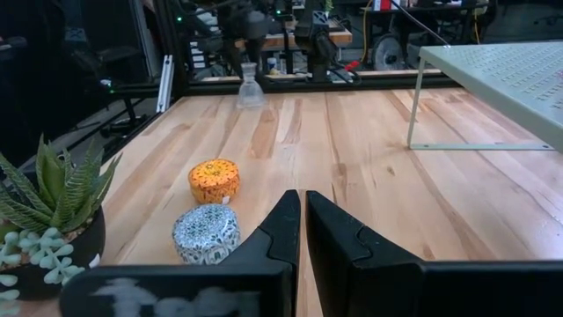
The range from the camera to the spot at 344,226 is 0.076 m.
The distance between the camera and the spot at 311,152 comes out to 0.461 m.
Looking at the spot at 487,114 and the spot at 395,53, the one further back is the spot at 395,53.
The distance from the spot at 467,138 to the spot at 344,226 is 0.491 m.
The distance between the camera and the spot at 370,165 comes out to 0.416 m.
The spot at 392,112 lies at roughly 0.585 m from the camera.
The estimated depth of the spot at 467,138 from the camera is 0.467 m.
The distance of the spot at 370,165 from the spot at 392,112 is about 0.222 m.
